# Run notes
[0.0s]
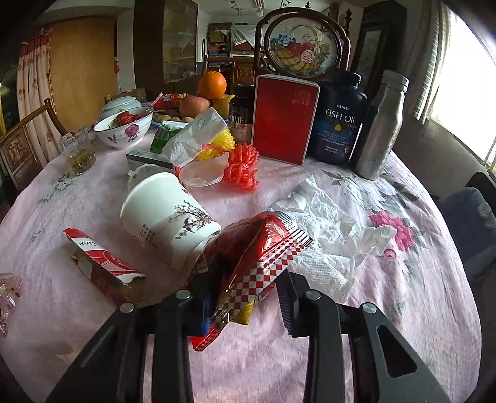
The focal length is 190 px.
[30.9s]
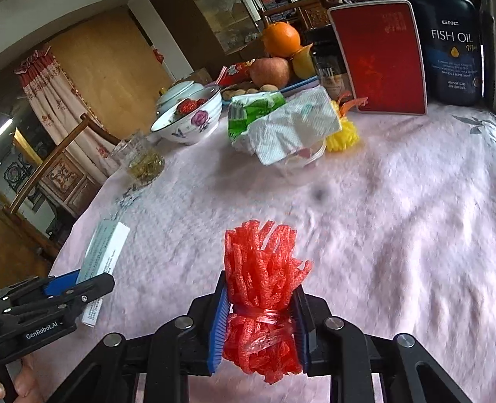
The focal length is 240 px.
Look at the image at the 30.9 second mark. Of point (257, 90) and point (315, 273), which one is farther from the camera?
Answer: point (257, 90)
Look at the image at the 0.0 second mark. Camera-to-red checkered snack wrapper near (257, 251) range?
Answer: approx. 8.9 cm
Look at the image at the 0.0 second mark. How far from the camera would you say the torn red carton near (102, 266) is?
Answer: approx. 12.2 cm
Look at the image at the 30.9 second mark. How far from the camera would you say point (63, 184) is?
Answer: approx. 75.9 cm
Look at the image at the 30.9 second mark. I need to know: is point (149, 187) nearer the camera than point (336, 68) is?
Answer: no
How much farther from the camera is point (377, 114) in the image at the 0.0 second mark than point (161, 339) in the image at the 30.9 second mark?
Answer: 18.2 cm
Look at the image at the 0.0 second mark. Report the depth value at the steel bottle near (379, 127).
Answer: approx. 25.4 cm
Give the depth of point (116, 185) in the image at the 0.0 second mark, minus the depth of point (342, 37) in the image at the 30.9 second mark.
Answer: 4.1 cm
